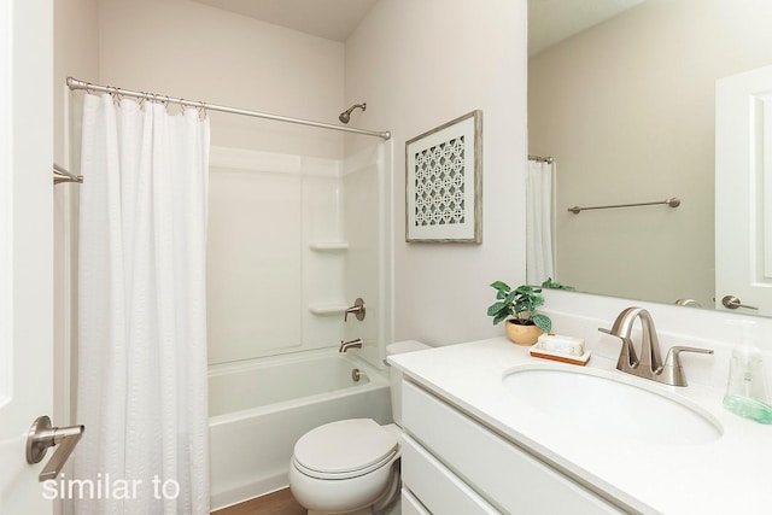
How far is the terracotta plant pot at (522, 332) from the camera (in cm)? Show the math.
Endpoints: (504, 324), (543, 333)
True span ≈ 12.9 cm
Apparent span = sqrt((543 - 504)^2 + (333 - 324)^2) = 40 px
Focal length ≈ 350 px
Depth = focal length * true span / apparent span = 350 * 12.9 / 40 = 112.9 cm
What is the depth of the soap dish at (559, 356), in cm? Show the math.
Endpoints: (529, 352), (590, 358)
True span ≈ 16.9 cm
Apparent span = sqrt((590 - 529)^2 + (358 - 352)^2) = 61 px
Depth = focal length * true span / apparent span = 350 * 16.9 / 61 = 97.0 cm
